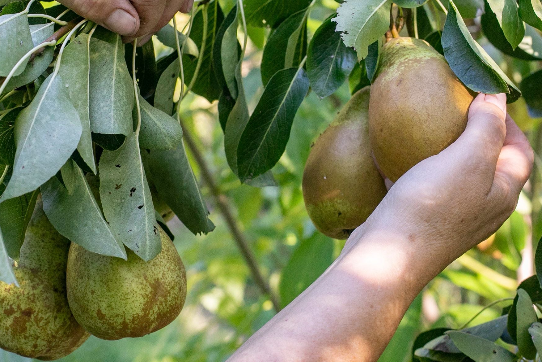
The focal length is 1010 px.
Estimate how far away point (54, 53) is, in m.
0.51
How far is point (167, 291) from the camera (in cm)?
52.3
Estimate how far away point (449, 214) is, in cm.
51.5
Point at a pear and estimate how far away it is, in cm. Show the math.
Location: (35, 298)
Opposite edges: (30, 357), (41, 201)
Size in pixels = √((41 − 30)² + (357 − 201)²) = 156 px
Physical size ≈ 8.2 cm
Depth = focal length × physical size ÷ size in pixels = 1010 × 8.2 ÷ 156 = 53.1 cm
